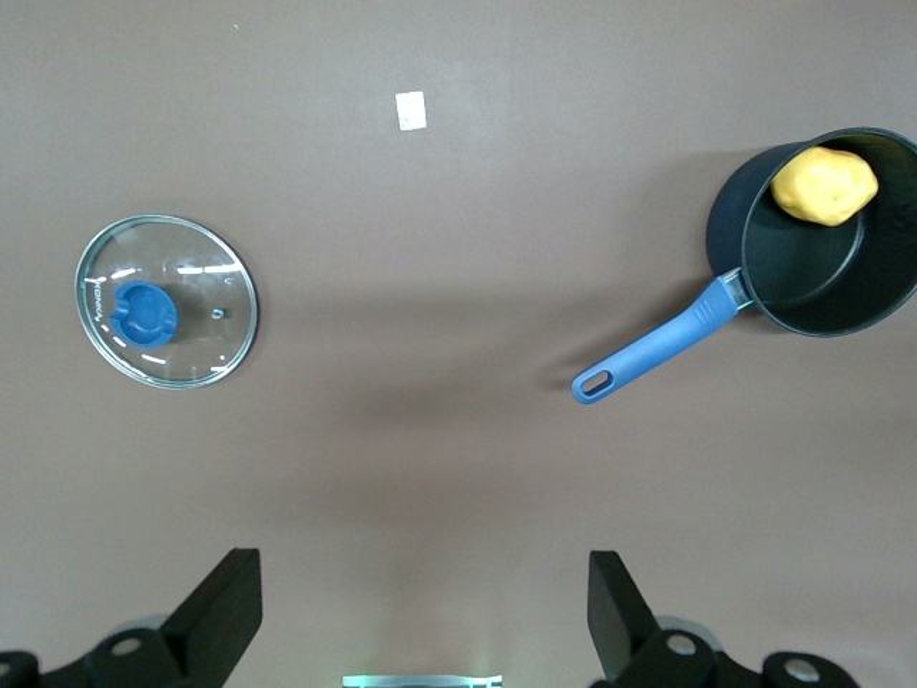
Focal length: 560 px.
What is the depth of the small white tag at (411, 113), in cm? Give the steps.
True size ≈ 3.2 cm
Edge pixels: (409, 93), (413, 130)
Size in the image = √((413 - 409)² + (130 - 93)²) = 37 px
Depth = focal length · true size / size in the image = 560 · 3.2 / 37 = 48.4 cm
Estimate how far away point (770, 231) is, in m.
0.532
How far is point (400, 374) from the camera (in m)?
0.561
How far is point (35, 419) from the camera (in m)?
0.565
